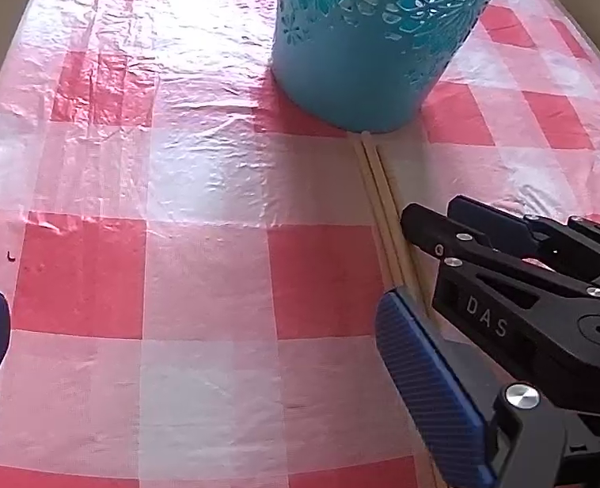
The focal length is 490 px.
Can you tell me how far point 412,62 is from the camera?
228 millimetres

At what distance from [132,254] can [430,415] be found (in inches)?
5.93

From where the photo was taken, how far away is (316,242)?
232 millimetres

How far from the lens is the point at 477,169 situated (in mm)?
288

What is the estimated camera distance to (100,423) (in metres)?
0.17

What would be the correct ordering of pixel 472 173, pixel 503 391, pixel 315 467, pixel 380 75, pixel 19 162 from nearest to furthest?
pixel 503 391
pixel 315 467
pixel 19 162
pixel 380 75
pixel 472 173

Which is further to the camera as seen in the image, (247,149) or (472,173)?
(472,173)

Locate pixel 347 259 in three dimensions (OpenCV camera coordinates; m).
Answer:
(0.023, 0.008, 0.233)

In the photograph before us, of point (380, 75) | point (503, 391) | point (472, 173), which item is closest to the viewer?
point (503, 391)

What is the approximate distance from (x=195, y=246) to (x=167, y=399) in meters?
0.07

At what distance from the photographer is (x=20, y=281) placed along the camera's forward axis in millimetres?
179

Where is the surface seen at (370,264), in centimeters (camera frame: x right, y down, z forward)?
(3.4, 1.1, 23.4)

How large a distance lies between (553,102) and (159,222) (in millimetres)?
320

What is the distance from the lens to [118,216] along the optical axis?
209 mm

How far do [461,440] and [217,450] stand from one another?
118 mm

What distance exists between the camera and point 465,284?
0.15 metres

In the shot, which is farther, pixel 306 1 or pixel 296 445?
pixel 306 1

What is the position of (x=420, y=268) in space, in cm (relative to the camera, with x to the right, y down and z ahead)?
(6.1, 1.4, 24.0)

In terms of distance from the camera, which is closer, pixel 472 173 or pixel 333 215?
pixel 333 215

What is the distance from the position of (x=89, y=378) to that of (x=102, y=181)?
0.10 m

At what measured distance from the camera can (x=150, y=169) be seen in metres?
0.23

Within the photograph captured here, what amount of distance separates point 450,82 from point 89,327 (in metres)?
0.28

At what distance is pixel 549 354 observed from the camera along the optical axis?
0.401 ft
